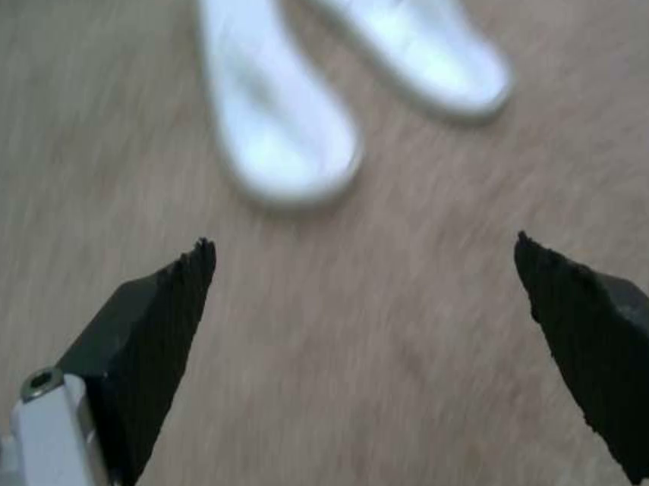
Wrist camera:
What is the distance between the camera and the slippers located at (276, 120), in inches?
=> It's roughly 11.4 in from the lens.
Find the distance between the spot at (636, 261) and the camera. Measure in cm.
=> It's about 27.3 cm away.
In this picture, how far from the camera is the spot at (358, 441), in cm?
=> 21.2 cm or so.
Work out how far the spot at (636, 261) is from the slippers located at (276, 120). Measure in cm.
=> Close to 28.8 cm.
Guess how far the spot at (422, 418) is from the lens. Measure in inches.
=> 8.6 in.
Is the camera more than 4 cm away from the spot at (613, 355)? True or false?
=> True
